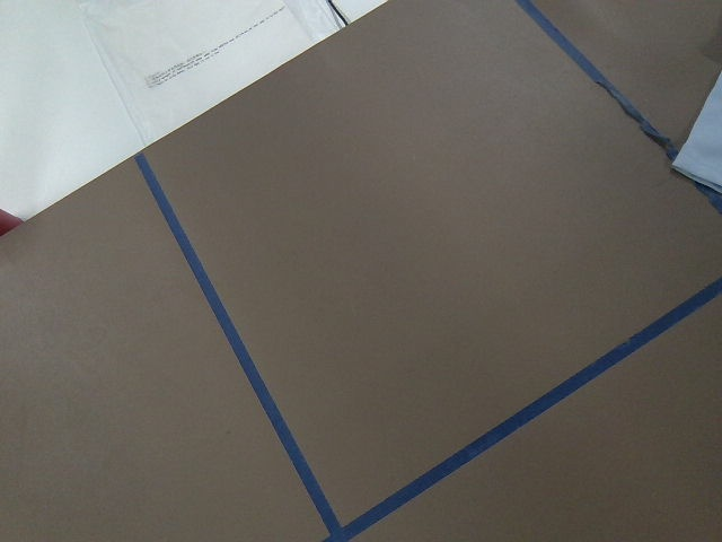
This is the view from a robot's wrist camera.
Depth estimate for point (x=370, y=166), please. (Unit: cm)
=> approx. 48.5 cm
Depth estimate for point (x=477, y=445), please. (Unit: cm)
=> approx. 40.4 cm
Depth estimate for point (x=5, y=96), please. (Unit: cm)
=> approx. 70.7 cm
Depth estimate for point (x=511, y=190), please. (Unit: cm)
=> approx. 46.0 cm
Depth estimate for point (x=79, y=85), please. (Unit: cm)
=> approx. 69.3 cm
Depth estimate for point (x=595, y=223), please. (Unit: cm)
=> approx. 44.1 cm
